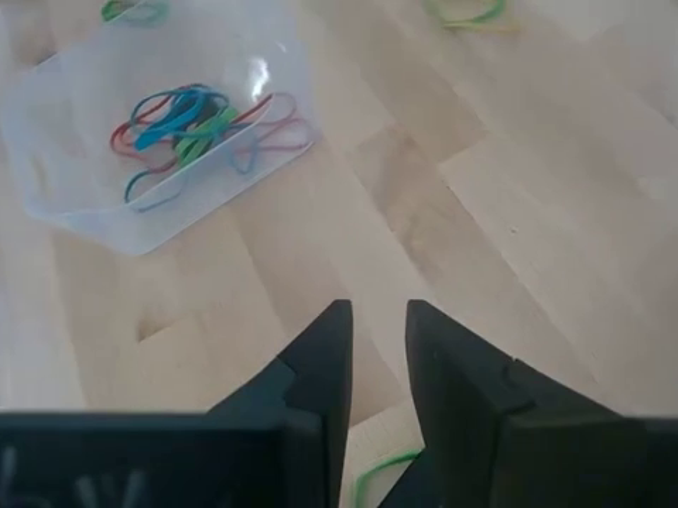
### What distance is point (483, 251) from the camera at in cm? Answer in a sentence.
The scene depth at point (483, 251) is 28.5 centimeters.

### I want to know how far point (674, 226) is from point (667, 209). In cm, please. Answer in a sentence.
Point (674, 226) and point (667, 209) sit about 1.1 centimeters from each other.

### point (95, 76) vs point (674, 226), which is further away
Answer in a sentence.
Of the two, point (95, 76) and point (674, 226), the farther is point (95, 76).

